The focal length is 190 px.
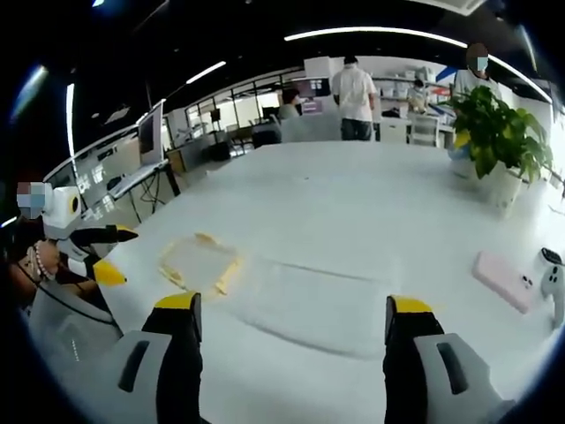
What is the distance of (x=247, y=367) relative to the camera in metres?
0.150

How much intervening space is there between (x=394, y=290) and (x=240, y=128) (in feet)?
18.086

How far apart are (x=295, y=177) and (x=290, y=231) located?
279 mm

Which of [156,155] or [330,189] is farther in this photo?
[156,155]

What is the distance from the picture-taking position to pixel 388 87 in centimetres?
398.0

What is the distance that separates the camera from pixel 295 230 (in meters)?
0.348

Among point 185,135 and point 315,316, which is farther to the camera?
point 185,135

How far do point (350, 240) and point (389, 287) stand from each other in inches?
4.32

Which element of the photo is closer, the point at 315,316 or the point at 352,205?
the point at 315,316

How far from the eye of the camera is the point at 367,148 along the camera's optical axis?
0.805 metres

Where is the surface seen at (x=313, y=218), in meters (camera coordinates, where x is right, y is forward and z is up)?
(0.047, 0.372, -0.006)

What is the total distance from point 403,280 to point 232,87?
6.200 meters

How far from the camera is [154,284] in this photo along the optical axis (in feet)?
0.869

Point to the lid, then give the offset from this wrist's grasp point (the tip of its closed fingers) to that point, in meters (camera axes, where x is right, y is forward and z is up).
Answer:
(199, 261), offset (-0.176, 0.180, -0.029)

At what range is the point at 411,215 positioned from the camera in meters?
0.324

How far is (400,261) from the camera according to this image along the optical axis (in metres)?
0.239

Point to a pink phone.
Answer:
(501, 280)

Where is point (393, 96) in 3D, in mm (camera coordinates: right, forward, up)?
(3053, 4095, 3524)

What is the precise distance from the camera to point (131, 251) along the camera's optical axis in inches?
14.51
